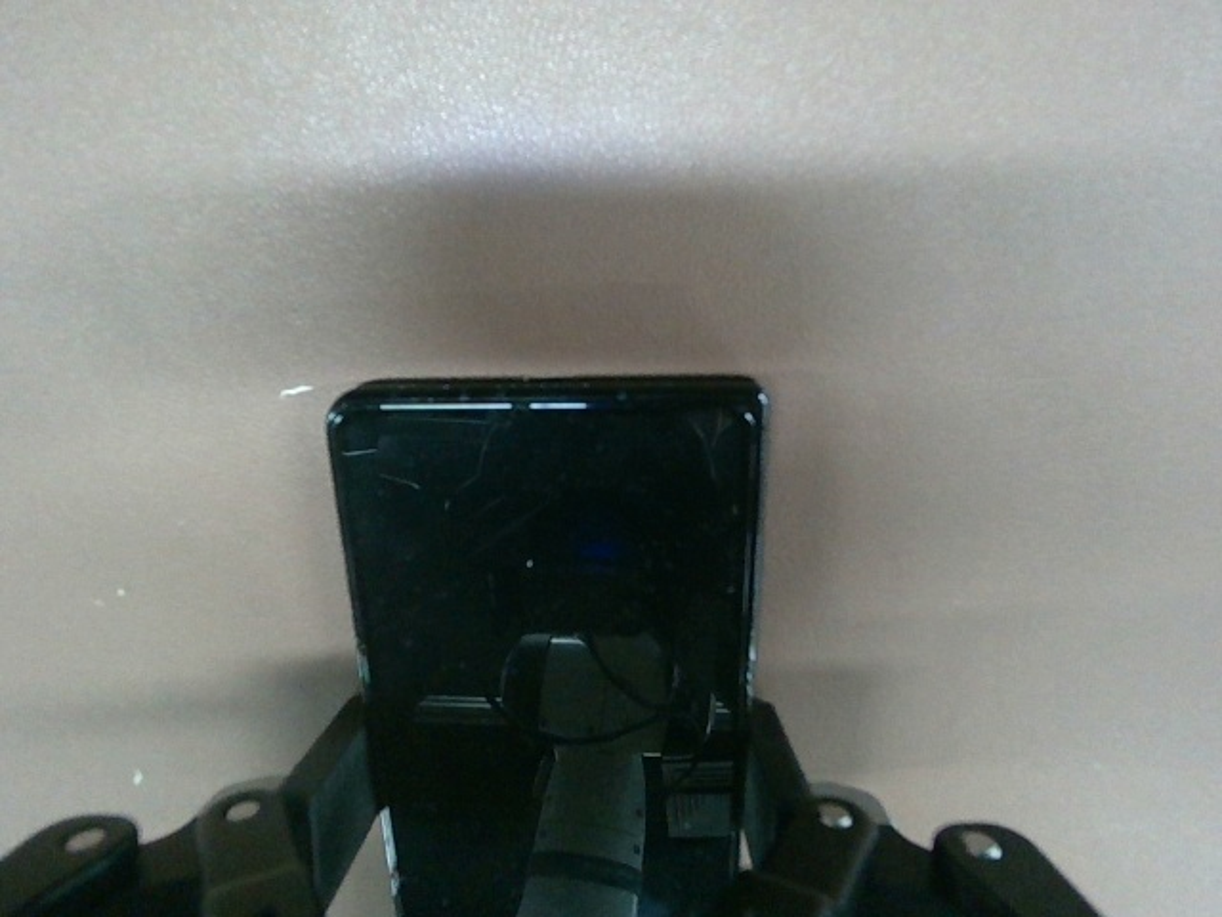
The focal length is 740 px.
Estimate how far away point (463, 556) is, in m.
0.123
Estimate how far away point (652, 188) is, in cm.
11.5
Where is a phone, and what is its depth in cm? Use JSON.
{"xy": [545, 530], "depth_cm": 12.1}
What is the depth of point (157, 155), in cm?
11.2
